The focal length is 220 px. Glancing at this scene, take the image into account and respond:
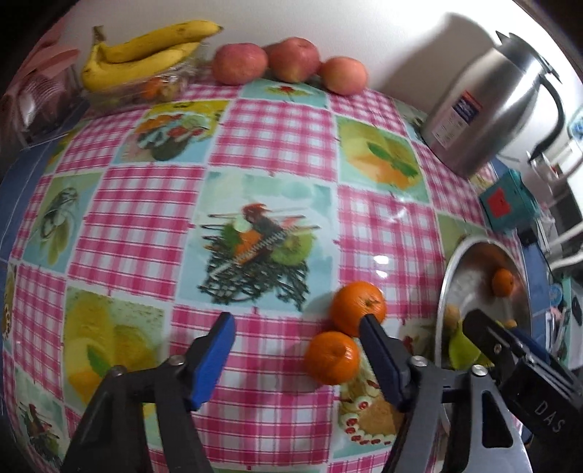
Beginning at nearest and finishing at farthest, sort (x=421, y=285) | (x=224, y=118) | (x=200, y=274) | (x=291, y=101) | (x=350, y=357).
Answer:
(x=350, y=357) → (x=200, y=274) → (x=421, y=285) → (x=224, y=118) → (x=291, y=101)

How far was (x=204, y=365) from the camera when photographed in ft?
0.246

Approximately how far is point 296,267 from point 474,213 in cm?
28.0

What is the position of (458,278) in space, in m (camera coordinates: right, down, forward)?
(0.178, 0.024, 0.196)

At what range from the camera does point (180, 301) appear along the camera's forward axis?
0.481ft

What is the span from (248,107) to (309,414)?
0.317 m

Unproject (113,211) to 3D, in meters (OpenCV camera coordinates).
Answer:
(-0.170, -0.042, 0.155)

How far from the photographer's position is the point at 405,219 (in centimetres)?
20.9

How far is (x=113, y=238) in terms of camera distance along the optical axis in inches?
5.84

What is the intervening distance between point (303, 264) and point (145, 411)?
175 millimetres

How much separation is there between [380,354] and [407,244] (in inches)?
5.74

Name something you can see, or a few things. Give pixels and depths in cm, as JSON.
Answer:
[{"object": "pink-checked fruit-print tablecloth", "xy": [277, 138], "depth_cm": 21.0}]

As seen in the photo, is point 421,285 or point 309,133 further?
point 309,133

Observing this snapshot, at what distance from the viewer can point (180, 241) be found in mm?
161

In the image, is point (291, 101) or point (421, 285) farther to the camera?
point (291, 101)

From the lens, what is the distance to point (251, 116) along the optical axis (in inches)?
8.52

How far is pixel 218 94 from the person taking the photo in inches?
9.05

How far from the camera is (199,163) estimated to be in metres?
0.185
